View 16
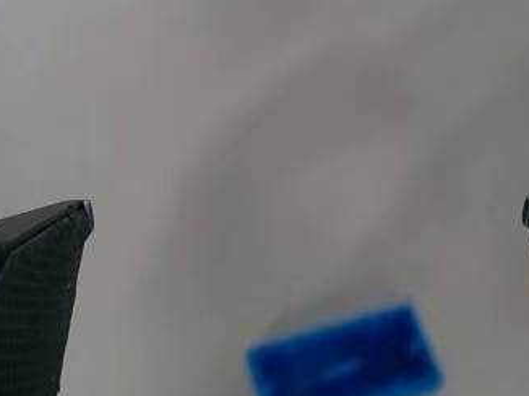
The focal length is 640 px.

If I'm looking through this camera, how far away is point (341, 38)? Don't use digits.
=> two hundred three millimetres
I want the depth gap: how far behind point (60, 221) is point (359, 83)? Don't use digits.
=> one hundred millimetres
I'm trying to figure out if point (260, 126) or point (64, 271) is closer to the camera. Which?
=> point (64, 271)
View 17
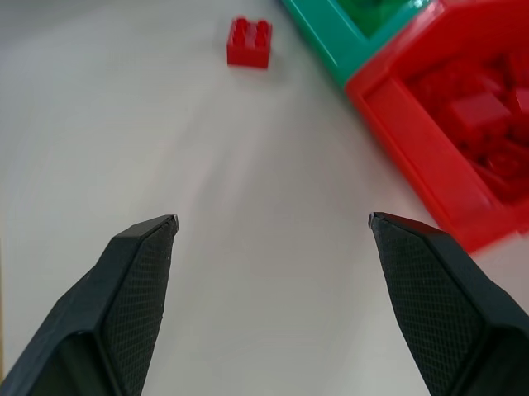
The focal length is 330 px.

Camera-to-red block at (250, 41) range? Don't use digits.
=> two hundred forty-two millimetres
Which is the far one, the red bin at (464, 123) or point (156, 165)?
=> point (156, 165)
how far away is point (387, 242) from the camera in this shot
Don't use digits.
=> ninety-two millimetres
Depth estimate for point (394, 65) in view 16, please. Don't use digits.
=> one hundred ninety-five millimetres
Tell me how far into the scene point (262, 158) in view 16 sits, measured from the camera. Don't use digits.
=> one hundred eighty millimetres
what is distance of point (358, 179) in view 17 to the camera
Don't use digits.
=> two hundred ten millimetres
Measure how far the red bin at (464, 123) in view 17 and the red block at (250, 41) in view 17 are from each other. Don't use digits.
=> one hundred fifty-six millimetres
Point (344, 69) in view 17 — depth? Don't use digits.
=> two hundred ten millimetres
